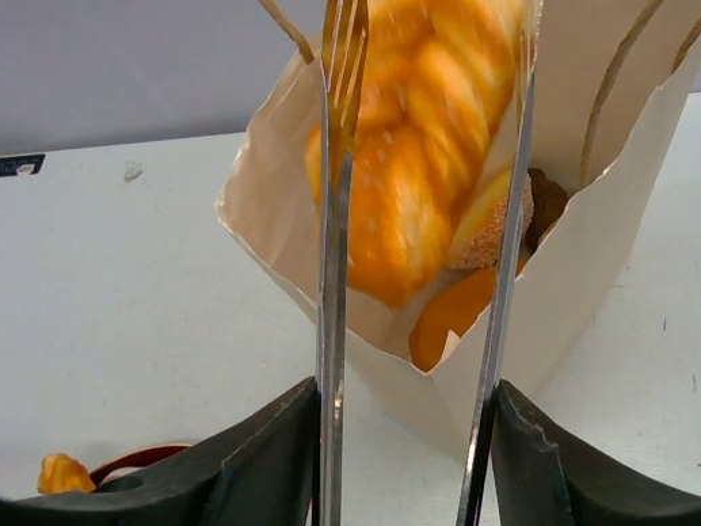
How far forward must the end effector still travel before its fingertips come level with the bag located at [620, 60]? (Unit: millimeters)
262 millimeters
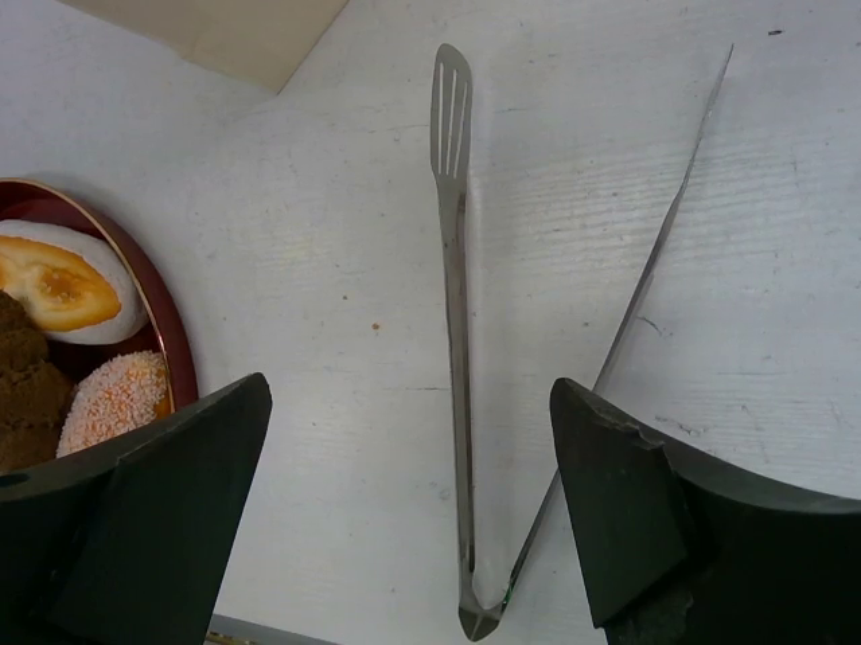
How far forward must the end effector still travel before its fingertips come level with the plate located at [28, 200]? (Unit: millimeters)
217 millimeters
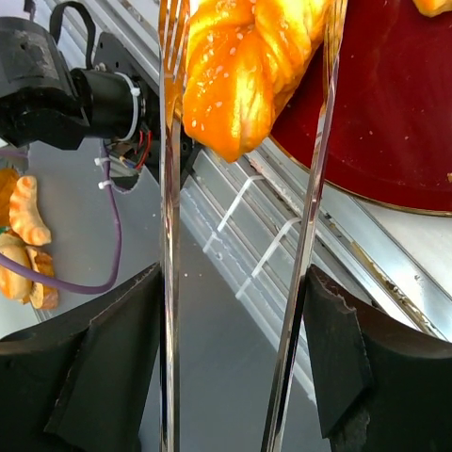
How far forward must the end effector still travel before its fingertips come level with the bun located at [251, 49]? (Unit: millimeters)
129 millimeters
